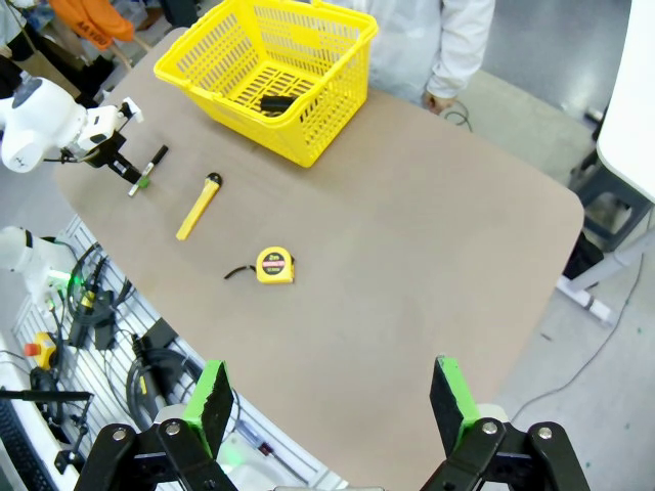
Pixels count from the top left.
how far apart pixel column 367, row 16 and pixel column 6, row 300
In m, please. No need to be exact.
2.65 m.
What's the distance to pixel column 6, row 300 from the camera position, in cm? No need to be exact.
181 cm.
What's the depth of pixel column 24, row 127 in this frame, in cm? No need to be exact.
44 cm.
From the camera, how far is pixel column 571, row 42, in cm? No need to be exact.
170 cm.
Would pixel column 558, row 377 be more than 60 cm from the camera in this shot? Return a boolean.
True
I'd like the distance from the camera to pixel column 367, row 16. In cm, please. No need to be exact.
50 cm.
